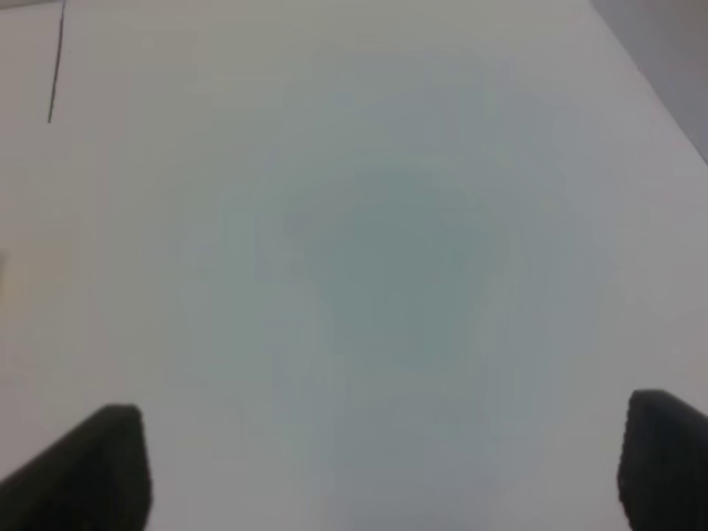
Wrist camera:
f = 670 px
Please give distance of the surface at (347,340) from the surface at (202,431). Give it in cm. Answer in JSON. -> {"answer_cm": 9.9}
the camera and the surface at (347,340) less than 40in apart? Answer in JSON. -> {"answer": true}
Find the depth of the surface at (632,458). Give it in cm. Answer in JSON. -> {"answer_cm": 11.8}
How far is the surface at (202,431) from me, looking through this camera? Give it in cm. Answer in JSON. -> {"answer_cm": 37.4}
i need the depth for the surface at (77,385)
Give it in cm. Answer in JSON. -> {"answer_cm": 39.4}
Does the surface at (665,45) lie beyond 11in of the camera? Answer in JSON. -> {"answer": true}
